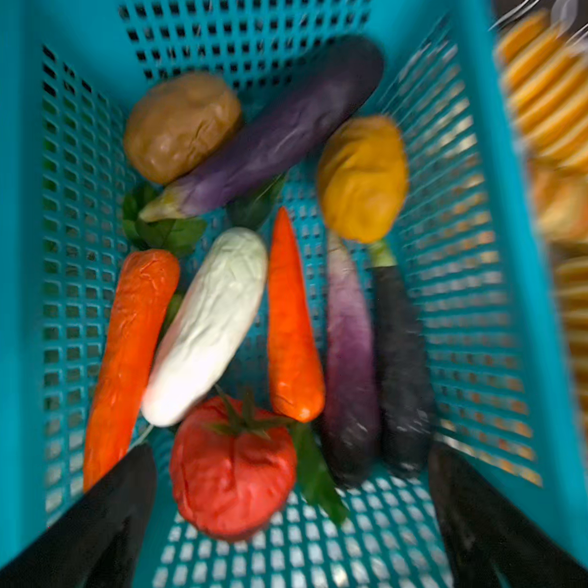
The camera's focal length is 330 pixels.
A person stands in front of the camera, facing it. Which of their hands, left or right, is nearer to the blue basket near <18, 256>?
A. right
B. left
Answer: A
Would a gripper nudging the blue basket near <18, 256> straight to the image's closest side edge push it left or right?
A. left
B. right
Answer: A
